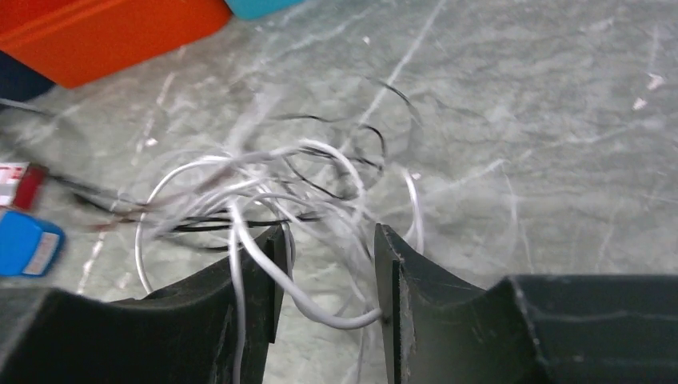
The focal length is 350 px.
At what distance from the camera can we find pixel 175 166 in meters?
0.25

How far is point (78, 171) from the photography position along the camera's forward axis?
0.903ft

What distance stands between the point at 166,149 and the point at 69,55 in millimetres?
127

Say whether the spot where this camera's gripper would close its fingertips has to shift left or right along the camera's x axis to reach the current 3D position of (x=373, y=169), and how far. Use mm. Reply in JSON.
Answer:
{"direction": "right", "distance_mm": 22}

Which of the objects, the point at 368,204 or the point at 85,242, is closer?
the point at 368,204

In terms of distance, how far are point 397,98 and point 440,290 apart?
0.16 m

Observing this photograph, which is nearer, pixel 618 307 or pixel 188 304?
pixel 618 307

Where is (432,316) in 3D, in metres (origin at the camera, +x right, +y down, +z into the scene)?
(0.013, 0.019, 0.051)

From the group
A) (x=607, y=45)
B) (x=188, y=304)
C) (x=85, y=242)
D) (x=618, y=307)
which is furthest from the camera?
(x=85, y=242)

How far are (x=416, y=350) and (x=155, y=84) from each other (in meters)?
0.30

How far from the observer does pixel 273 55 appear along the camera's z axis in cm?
25.9

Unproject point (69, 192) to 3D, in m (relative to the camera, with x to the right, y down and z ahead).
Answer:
(-0.217, 0.002, 0.270)

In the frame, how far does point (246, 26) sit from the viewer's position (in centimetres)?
27.9

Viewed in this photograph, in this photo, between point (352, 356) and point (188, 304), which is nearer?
point (188, 304)

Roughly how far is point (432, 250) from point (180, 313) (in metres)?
0.15

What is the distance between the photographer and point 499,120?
0.19 meters

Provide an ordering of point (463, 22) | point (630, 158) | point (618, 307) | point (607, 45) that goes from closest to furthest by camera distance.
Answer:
point (618, 307), point (630, 158), point (607, 45), point (463, 22)

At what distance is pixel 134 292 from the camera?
221mm

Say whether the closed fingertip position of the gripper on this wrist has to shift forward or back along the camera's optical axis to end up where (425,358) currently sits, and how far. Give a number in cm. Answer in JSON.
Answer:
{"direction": "back", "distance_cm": 9.1}

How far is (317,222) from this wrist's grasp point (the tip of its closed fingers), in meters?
0.05

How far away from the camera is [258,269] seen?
0.320ft

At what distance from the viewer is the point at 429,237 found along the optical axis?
182 mm

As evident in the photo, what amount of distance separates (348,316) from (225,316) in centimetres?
12.0

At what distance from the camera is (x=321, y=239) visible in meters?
0.20

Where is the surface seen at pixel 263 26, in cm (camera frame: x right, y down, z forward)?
(-6.5, -13.0, 27.3)

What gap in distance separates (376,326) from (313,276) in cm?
4.3

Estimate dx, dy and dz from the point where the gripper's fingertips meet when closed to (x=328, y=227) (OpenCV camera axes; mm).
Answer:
(-4, 3, 49)
